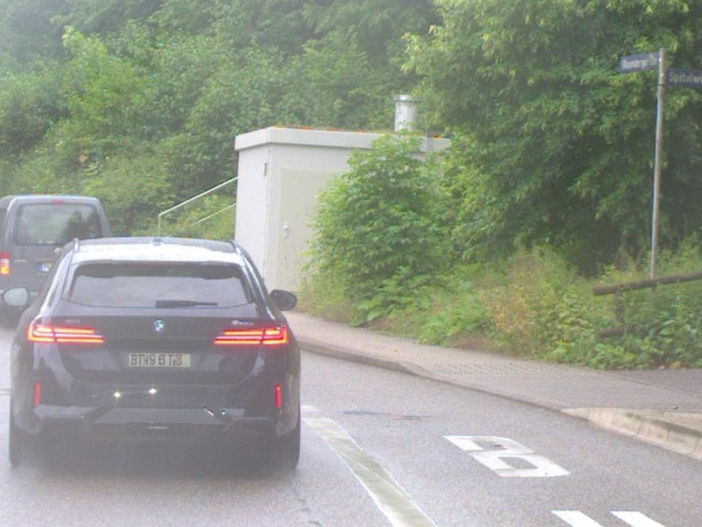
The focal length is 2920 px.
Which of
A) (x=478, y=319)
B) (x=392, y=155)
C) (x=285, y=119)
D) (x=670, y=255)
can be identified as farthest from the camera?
(x=285, y=119)

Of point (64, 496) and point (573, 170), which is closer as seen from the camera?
point (64, 496)

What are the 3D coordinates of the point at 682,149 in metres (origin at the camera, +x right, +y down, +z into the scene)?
(3.73, -1.27, 33.06)

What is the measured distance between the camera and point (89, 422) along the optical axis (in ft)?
58.1

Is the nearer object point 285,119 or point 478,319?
point 478,319

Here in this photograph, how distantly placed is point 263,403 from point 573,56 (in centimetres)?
1896

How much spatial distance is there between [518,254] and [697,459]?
1647cm

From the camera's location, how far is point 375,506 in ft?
56.8

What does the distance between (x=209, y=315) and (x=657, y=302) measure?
15.9 meters

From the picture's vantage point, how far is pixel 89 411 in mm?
17863

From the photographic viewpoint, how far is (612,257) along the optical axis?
38.6 m

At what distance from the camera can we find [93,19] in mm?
73838

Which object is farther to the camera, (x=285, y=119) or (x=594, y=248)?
(x=285, y=119)

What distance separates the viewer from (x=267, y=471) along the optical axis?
17901 mm

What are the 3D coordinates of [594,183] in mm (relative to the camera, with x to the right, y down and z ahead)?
(3123, -1022, 37495)

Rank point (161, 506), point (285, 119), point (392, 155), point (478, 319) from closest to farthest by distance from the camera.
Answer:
1. point (161, 506)
2. point (478, 319)
3. point (392, 155)
4. point (285, 119)

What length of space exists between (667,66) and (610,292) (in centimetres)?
278

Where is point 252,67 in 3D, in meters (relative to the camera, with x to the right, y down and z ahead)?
(-1.94, -3.82, 57.21)

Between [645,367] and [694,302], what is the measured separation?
1.20m

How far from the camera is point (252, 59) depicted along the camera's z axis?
2354 inches

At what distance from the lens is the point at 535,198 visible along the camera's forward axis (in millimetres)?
37486

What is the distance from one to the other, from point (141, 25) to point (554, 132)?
38.8 m

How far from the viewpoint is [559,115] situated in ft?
120
